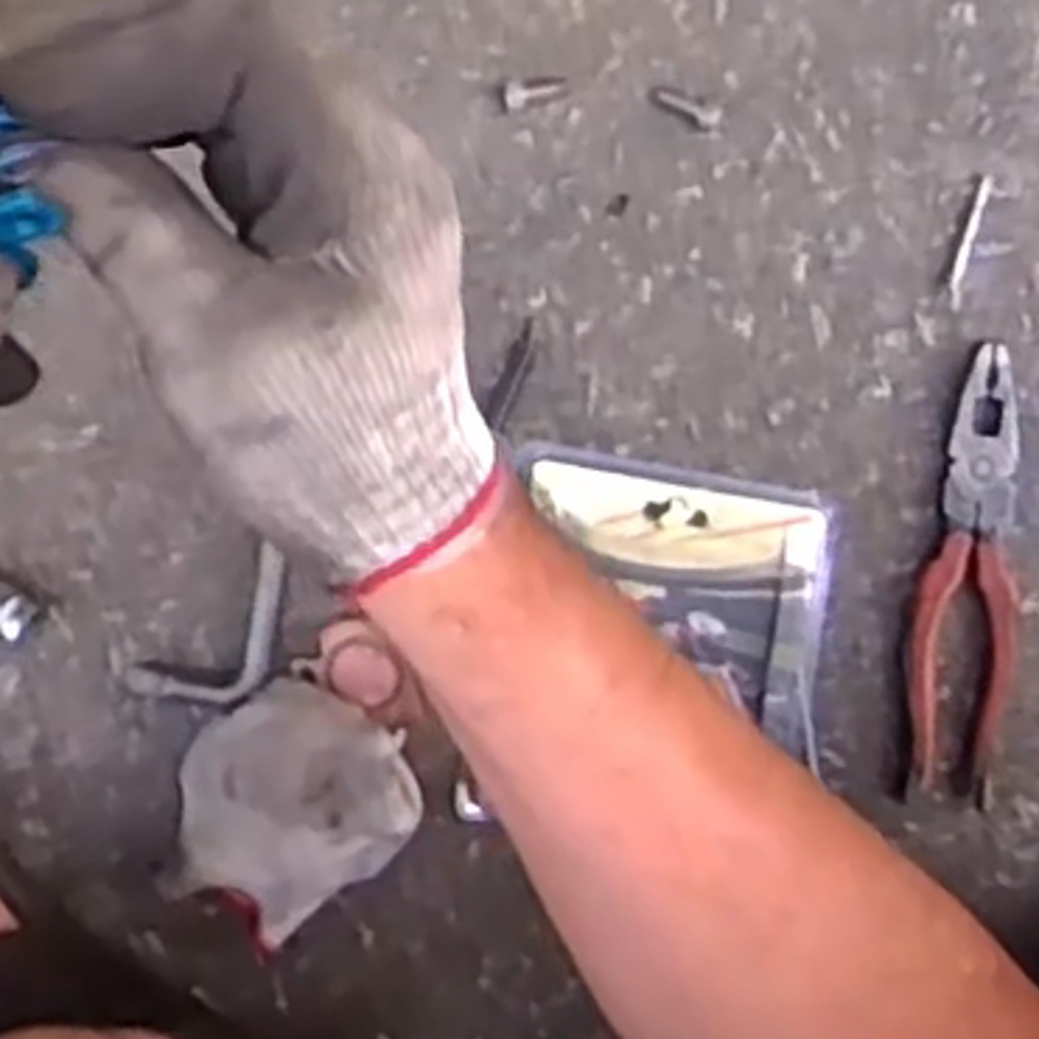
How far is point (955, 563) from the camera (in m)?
0.670
